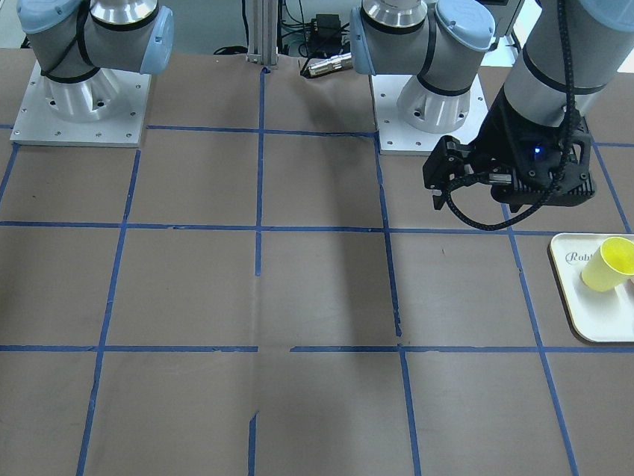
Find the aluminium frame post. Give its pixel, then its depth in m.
(262, 38), 1.137 m
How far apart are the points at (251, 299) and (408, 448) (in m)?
0.349
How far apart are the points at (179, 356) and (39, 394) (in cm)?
21.7
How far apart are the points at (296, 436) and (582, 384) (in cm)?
47.6
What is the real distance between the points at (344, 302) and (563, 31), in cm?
58.0
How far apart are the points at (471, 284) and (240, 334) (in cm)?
42.2
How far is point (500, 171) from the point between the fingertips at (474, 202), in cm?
8.9
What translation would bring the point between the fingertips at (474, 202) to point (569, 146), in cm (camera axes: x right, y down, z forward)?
6.8, -4.6, -8.6
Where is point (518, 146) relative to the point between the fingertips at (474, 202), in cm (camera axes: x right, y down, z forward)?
-1.7, -2.8, -16.5
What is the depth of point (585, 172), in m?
0.446
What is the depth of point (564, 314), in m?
0.905
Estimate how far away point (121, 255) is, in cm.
93.1
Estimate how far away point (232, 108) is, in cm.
111.3
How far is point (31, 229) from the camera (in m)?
0.946
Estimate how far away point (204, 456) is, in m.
0.768
